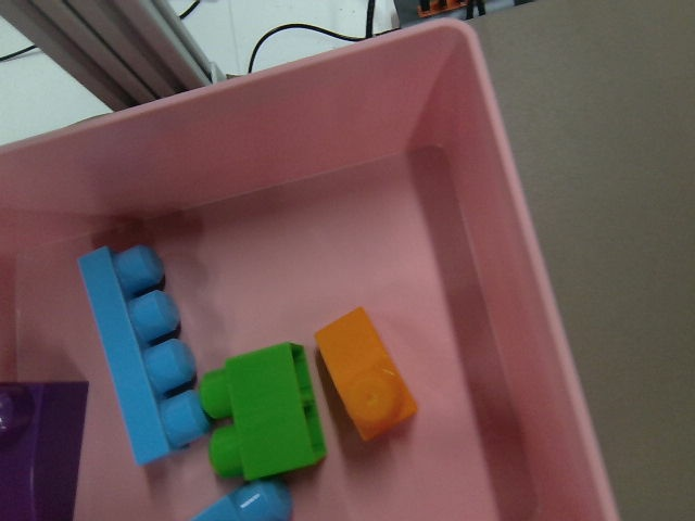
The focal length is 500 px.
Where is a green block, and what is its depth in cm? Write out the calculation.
Position in the image: (262, 390)
Edge pixels: (246, 354), (272, 475)
Apparent size = √((272 − 246)² + (475 − 354)²) = 124 px
Real size ≈ 6.3 cm
Distance = focal length × real size / apparent size = 500 × 6.3 / 124 = 25.4 cm
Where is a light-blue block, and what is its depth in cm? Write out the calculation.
Position in the image: (165, 417)
Edge pixels: (119, 253), (176, 448)
Apparent size = √((176 − 119)² + (448 − 253)²) = 203 px
Real size ≈ 11.9 cm
Distance = focal length × real size / apparent size = 500 × 11.9 / 203 = 29.3 cm
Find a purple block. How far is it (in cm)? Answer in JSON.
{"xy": [41, 415], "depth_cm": 28.6}
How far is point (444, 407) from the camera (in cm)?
28.0
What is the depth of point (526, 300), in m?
0.21
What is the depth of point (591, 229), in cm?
29.1
